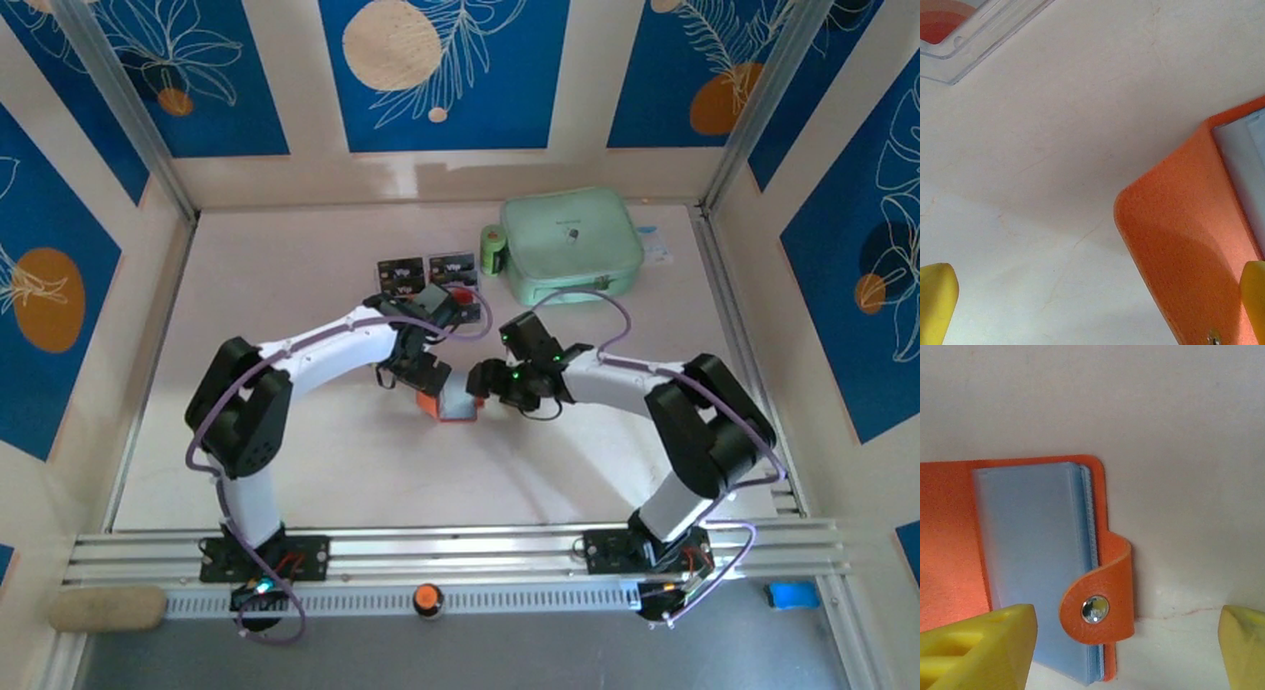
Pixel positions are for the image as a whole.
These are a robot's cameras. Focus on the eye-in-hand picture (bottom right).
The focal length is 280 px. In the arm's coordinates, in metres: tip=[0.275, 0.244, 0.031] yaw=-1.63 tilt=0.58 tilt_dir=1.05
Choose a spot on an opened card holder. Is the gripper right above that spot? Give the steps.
Opened card holder: pixel (939, 532)
Going straight down, the gripper lands at: (1151, 596)
Error right in the picture ~ -0.100 m
Error up in the picture ~ 0.018 m
Picture right, in the arm's axes = (cos(yaw), sin(yaw)) = (cos(-1.63), sin(-1.63)) = (-0.059, -0.998)
Picture up, in the arm's axes = (-sin(yaw), cos(yaw)) = (0.998, -0.059)
Move = error right * picture right + error up * picture up = -0.100 * (-0.059, -0.998) + 0.018 * (0.998, -0.059) = (0.024, 0.099) m
Goal = tip + move = (0.275, 0.244) + (0.024, 0.099) = (0.299, 0.343) m
Distance to move = sqrt(0.024**2 + 0.099**2) = 0.102 m
Lined up (within 0.02 m)? 0.102 >= 0.02, so no
